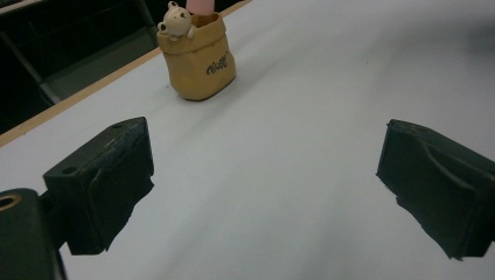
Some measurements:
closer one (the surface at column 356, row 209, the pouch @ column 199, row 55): the surface at column 356, row 209
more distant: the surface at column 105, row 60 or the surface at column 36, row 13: the surface at column 105, row 60
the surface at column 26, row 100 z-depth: 1307 millimetres
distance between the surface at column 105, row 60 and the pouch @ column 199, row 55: 1588 millimetres
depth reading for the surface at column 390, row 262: 136 millimetres
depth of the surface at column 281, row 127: 239 millimetres
